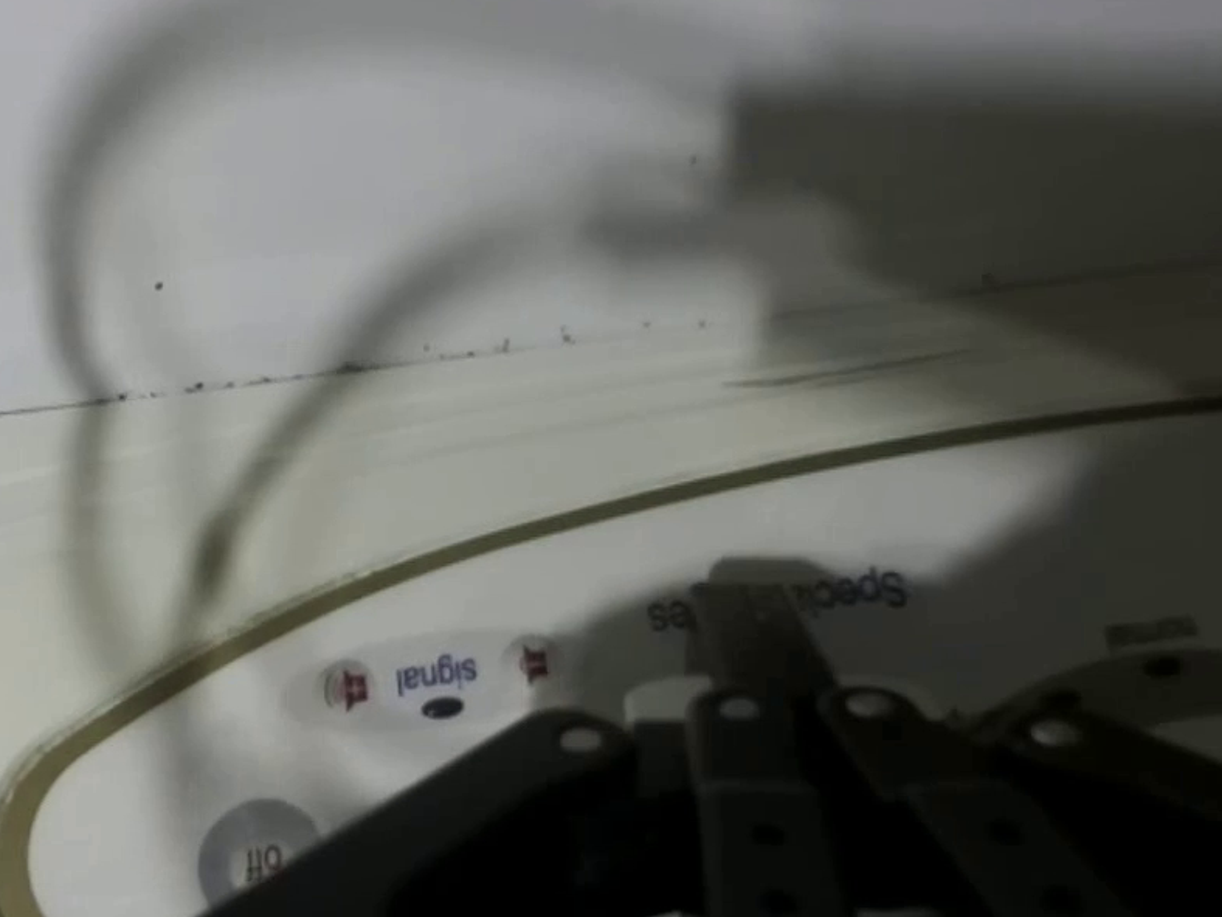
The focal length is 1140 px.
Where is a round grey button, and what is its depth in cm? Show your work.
Pixel: (262, 833)
Endpoints: (198, 870), (305, 813)
Span in the image = √((305 − 198)² + (870 − 813)²) = 121 px
Real span ≈ 1.7 cm
Distance from the camera = focal length × real span / span in the image = 1140 × 1.7 / 121 = 16.0 cm
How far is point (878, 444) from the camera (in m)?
0.19
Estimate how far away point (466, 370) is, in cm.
19.6
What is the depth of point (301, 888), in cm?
9.7
